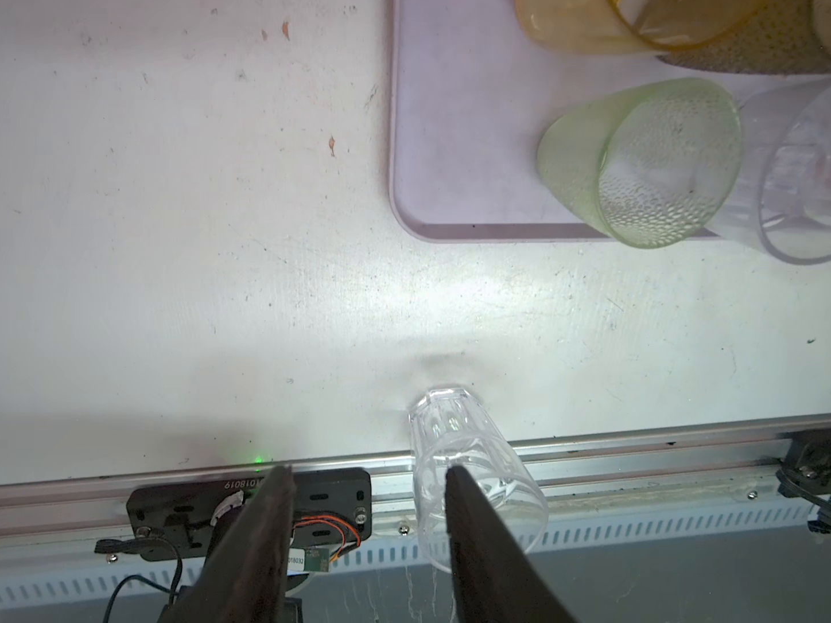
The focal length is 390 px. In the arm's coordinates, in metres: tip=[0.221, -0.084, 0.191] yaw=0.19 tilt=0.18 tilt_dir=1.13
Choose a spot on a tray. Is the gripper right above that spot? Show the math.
Tray: at (481, 88)
Going straight down, the gripper lands at: (338, 263)
Gap right in the picture ≈ 0.089 m
Gap up in the picture ≈ 0.103 m
Picture right, in the arm's axes = (cos(yaw), sin(yaw)) = (cos(0.19), sin(0.19)) = (0.982, 0.189)
Picture up, in the arm's axes = (-sin(yaw), cos(yaw)) = (-0.189, 0.982)
Move = gap right · picture right + gap up · picture up = 0.089 · (0.982, 0.189) + 0.103 · (-0.189, 0.982) = (0.068, 0.118) m
New position = tip + move = (0.221, -0.084) + (0.068, 0.118) = (0.289, 0.034) m
Length of the move = √(0.068² + 0.118²) = 0.136 m
Lined up (within 0.02 m)? 0.136 ≥ 0.02, so no
